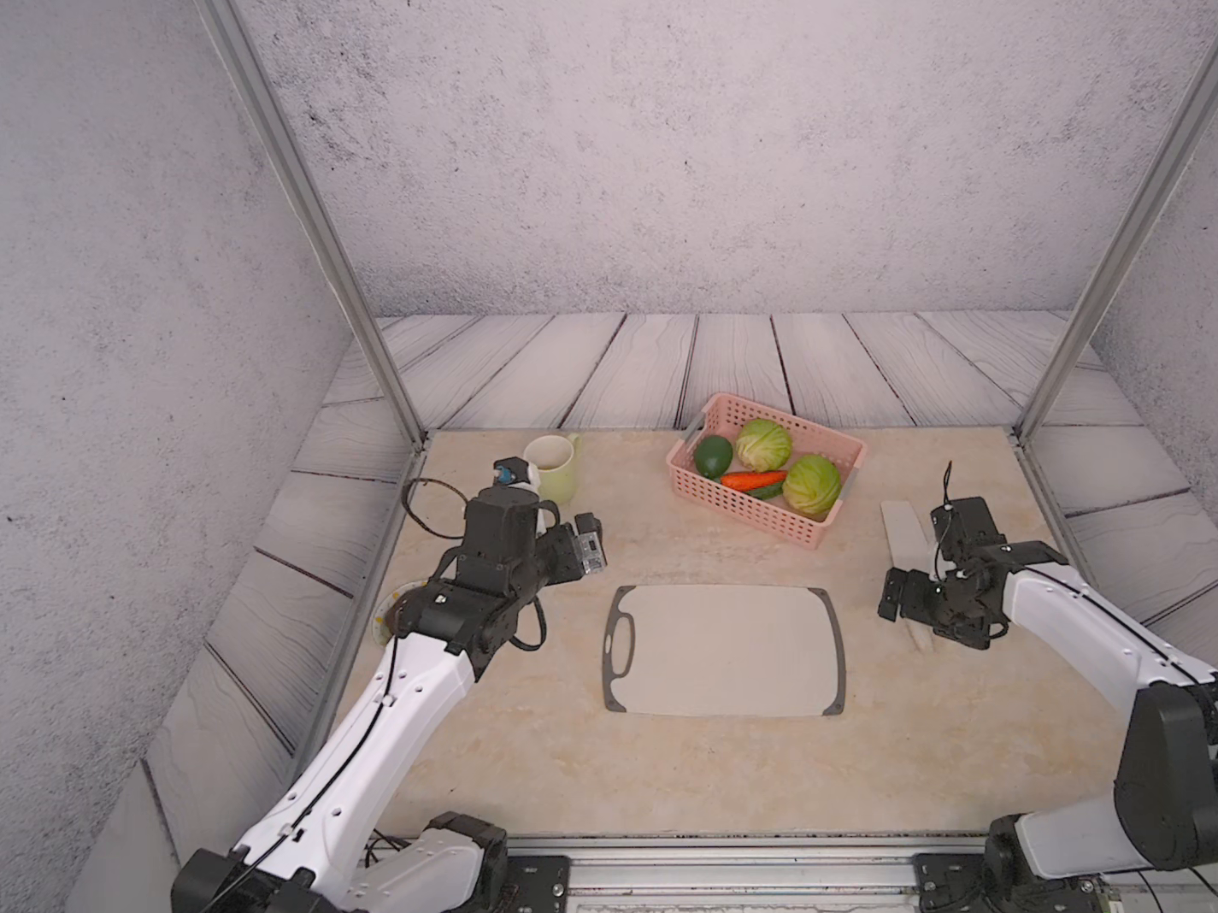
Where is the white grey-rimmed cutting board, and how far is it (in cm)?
(771, 650), 94.7 cm
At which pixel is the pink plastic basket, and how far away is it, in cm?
(720, 415), 121.6 cm
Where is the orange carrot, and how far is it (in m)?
(738, 482), 1.128 m
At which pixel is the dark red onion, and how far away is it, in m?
(393, 615), 0.919 m
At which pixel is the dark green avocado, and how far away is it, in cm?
(712, 457), 114.9 cm
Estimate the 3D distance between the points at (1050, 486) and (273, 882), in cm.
125.6
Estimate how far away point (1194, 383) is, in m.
0.86
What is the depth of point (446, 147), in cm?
88.0
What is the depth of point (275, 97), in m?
0.82
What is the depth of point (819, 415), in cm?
124.6
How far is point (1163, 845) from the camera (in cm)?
44.2
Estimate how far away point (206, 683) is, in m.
0.73
